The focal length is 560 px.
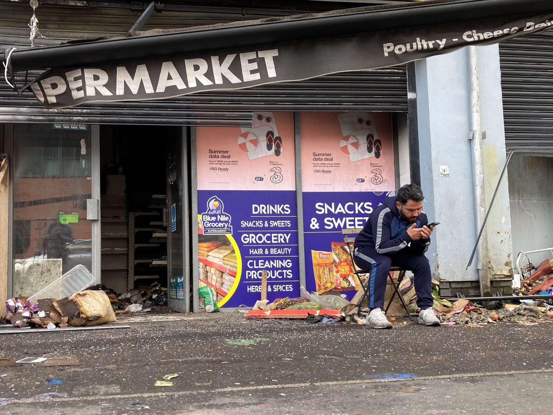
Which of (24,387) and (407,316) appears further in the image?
(407,316)

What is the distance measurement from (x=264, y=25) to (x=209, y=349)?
2.39 m

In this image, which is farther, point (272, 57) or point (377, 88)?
point (377, 88)

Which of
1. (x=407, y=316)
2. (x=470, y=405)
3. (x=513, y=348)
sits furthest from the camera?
(x=407, y=316)

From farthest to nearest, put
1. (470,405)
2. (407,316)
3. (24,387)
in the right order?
(407,316) → (24,387) → (470,405)

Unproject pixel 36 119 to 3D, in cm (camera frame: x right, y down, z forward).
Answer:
(-270, -99, 629)

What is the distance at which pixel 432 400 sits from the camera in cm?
271

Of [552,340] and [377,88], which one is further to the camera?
[377,88]

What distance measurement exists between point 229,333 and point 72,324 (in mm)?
1837

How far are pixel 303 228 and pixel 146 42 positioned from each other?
448 cm

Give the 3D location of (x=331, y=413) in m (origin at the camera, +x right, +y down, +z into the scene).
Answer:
(0.24, 0.92, 2.50)

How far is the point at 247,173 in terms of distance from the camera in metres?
7.46

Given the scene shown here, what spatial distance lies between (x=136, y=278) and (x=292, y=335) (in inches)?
213

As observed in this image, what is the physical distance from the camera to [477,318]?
577 centimetres

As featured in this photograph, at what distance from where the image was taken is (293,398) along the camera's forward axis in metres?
2.76

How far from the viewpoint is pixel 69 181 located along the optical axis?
6.94 m

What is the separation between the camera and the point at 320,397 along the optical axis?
2.79 meters

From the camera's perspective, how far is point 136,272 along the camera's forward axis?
32.1ft

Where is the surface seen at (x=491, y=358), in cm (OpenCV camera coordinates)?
(143, 100, 375)

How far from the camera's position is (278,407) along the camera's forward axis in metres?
2.61

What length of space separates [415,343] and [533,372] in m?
1.11

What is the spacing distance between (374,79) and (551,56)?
251 cm

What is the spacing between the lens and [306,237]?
297 inches
